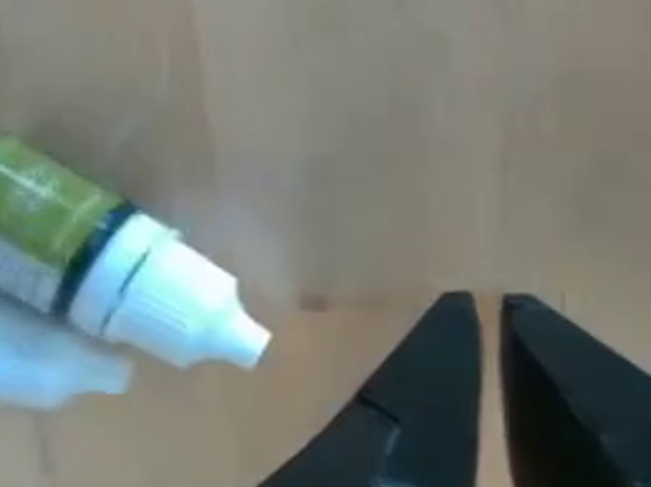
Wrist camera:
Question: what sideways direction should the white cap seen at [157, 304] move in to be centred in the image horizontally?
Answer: Right

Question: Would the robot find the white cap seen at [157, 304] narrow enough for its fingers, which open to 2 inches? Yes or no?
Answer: Yes

